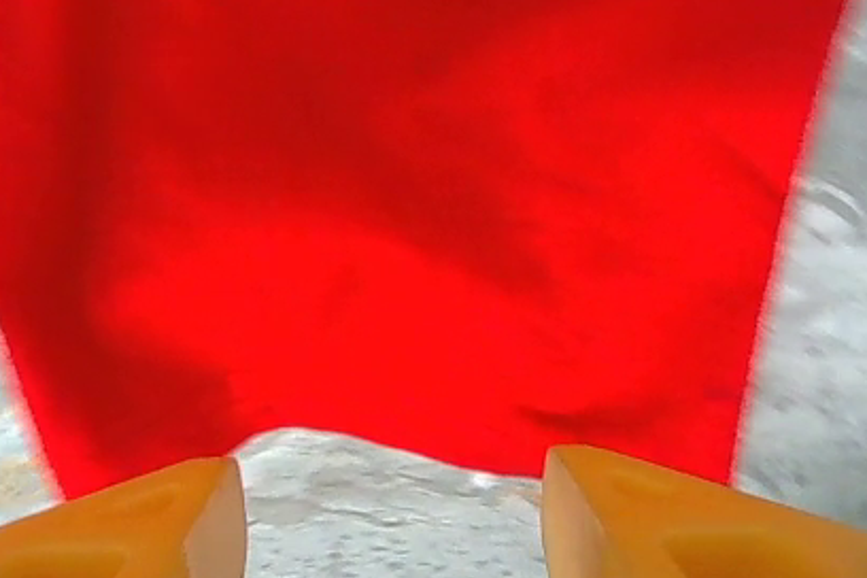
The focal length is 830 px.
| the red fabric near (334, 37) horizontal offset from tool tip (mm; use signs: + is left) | +9 |
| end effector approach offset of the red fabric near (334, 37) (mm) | 72 |
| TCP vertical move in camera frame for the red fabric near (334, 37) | up |
